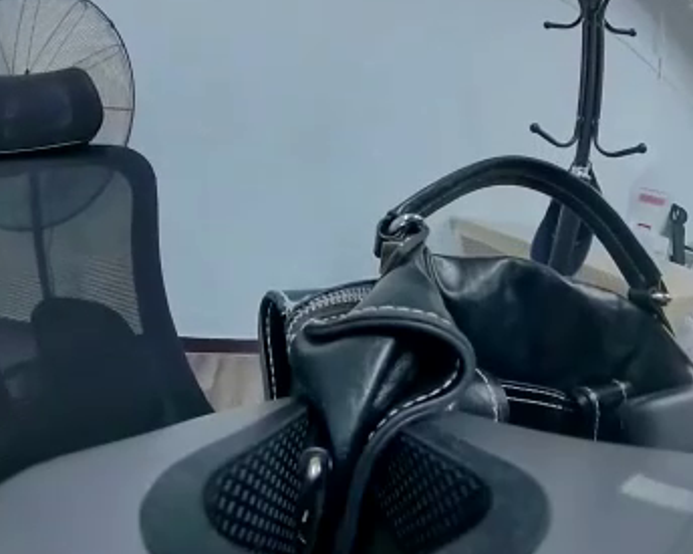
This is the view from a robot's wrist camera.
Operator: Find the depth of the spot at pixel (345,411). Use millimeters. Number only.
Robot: 83
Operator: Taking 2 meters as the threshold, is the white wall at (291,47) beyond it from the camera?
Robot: Nope.
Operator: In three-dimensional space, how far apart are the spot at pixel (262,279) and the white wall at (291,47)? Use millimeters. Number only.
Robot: 951
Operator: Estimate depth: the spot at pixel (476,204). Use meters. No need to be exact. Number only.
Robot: 1.37
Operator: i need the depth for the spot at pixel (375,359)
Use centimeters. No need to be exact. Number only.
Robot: 9
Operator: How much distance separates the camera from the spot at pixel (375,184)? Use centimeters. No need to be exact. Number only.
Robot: 125
